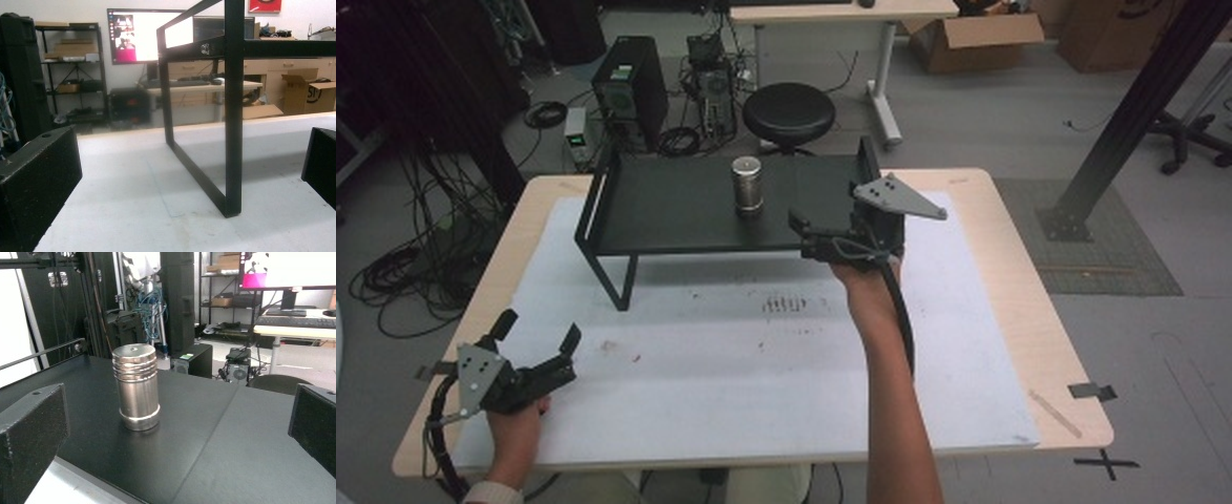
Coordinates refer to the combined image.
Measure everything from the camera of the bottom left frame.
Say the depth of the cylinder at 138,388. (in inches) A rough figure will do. 8 inches
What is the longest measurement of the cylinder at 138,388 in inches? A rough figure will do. 3 inches
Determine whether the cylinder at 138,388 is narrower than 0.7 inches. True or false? false
